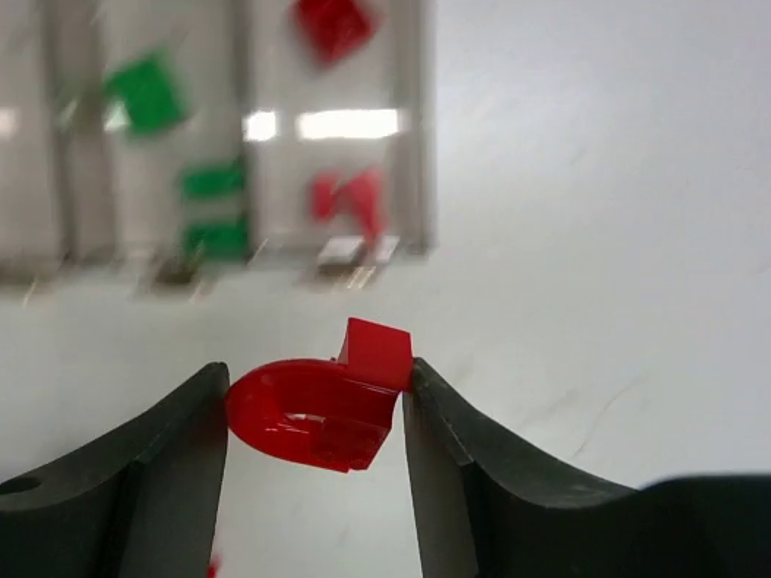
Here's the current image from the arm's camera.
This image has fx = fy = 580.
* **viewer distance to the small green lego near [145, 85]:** 27 centimeters
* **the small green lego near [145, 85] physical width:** 3 centimeters
